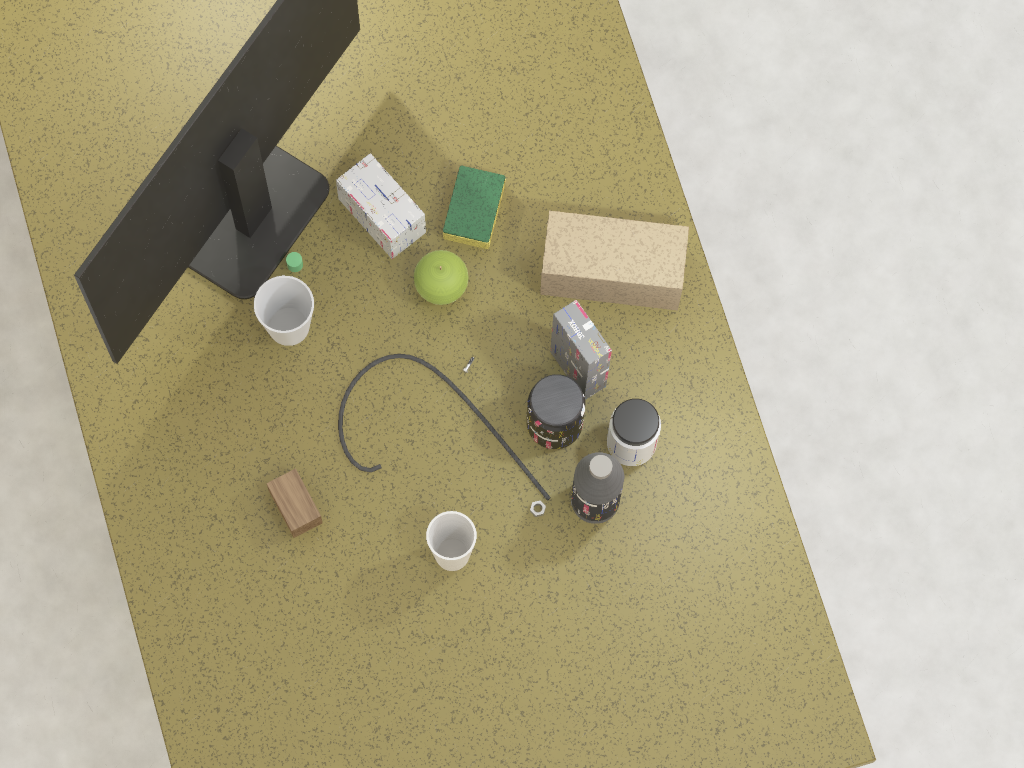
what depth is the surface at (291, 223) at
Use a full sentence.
The range from the camera to the surface at (291, 223) is 12.6 ft.
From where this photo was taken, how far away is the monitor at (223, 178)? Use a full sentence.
The monitor at (223, 178) has a depth from the camera of 12.0 ft.
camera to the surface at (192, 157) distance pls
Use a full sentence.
The z-distance from the camera to the surface at (192, 157) is 11.4 ft.
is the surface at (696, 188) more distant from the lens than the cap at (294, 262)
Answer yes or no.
yes
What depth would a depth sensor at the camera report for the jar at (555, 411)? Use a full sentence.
The jar at (555, 411) appears at a camera distance of 12.0 ft.
